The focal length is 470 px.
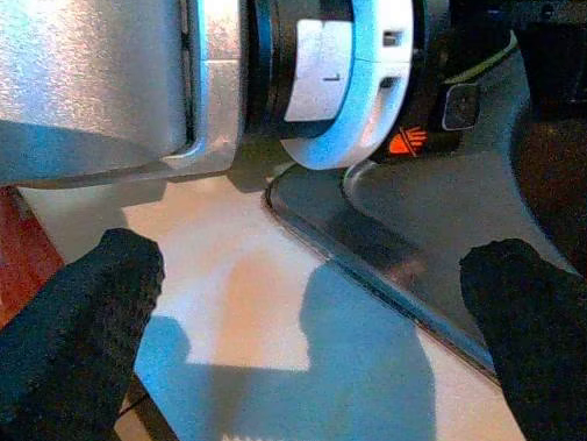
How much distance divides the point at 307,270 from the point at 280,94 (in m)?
0.060

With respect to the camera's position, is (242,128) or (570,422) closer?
(570,422)

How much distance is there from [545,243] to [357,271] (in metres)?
0.057

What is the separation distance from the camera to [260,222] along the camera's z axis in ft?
0.537

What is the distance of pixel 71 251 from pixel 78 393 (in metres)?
0.114

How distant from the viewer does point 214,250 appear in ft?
0.520

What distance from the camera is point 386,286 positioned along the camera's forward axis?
0.137m

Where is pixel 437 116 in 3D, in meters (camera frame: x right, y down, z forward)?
(0.039, -0.028, 0.126)

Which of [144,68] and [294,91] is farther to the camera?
[294,91]

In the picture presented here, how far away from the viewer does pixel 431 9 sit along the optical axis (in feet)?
0.344

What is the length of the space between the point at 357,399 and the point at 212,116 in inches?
3.06

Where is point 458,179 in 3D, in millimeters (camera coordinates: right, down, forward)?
(56, -14, 161)

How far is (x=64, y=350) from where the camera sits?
62mm

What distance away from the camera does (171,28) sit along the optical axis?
0.089 m

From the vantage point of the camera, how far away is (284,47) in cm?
10.1

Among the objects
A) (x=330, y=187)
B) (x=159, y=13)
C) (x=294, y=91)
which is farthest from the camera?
(x=330, y=187)

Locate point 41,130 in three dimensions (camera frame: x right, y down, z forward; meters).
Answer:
(-0.045, -0.016, 0.082)

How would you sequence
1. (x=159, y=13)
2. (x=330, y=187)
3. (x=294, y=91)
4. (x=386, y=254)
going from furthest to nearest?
(x=330, y=187) → (x=386, y=254) → (x=294, y=91) → (x=159, y=13)

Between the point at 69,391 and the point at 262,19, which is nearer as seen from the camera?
the point at 69,391

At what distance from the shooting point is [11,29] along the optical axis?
7.4 cm

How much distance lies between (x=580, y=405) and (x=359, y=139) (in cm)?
7.3

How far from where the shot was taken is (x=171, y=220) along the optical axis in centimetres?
17.2

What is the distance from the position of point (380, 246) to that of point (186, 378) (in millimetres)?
69
